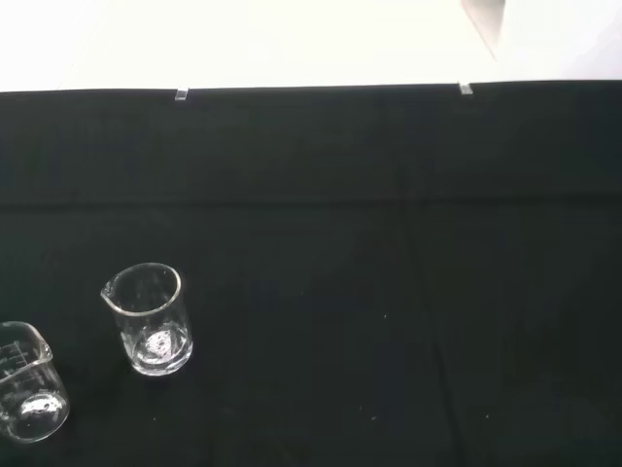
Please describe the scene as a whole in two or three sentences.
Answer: Two clear glass beakers stand on a black covering in the lower left of the picture, one of them partly outside the frame. The rest of the black covering is largely bare, with visible creases and a few small specks. Along its far edge are two small clips or pieces of tape, with a bright white area beyond.
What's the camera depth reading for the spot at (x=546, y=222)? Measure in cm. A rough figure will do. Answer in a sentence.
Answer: Along the camera's viewing axis, the spot at (x=546, y=222) is 78 cm out.
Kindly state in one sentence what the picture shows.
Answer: The picture shows two transparent glass beakers on a black surface, with a bright white area at the top.
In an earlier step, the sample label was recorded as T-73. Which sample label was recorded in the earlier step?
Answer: Sample label T-73.
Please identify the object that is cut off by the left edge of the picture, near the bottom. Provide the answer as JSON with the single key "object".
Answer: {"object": "glass beaker"}
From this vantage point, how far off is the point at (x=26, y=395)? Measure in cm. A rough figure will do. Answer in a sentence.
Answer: The z-distance from the camera to the point at (x=26, y=395) is 51 cm.
